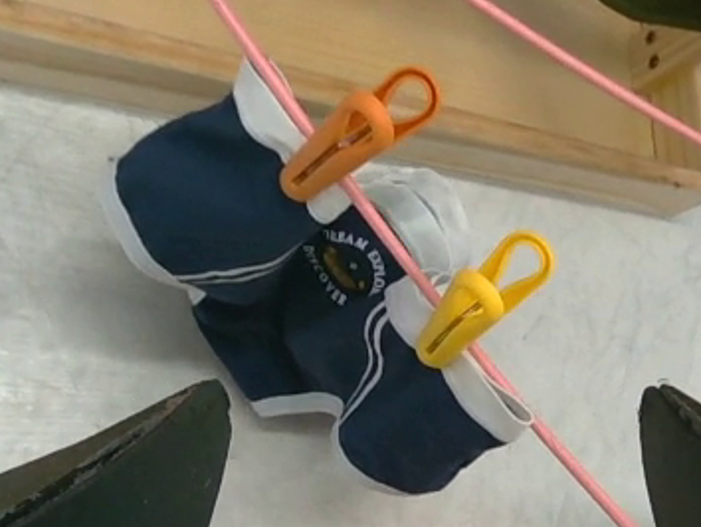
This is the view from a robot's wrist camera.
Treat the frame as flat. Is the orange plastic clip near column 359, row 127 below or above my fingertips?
Above.
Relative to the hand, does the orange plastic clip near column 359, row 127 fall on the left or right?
Left.
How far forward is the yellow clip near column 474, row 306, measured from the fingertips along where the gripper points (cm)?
Roughly 6.3cm.
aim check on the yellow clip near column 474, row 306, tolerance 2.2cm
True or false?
False.
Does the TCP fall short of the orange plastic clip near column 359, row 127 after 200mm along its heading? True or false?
False.
